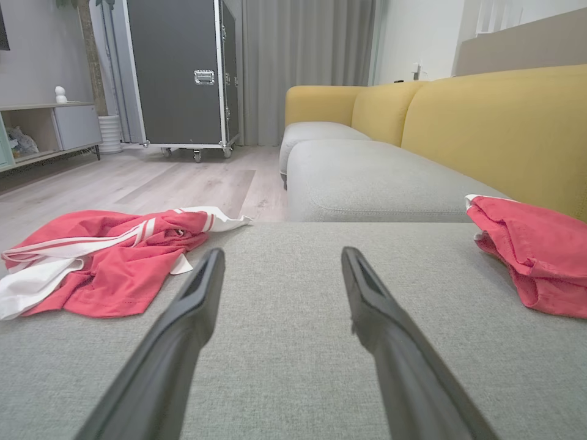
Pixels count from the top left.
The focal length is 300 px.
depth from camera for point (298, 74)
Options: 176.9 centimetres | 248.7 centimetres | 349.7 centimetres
349.7 centimetres

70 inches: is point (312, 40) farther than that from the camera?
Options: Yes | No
Yes

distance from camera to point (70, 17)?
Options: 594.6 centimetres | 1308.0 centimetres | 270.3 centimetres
270.3 centimetres

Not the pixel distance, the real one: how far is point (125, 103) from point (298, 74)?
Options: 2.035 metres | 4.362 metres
2.035 metres

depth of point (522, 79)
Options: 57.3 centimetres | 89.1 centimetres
89.1 centimetres

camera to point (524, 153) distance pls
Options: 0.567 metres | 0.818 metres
0.818 metres

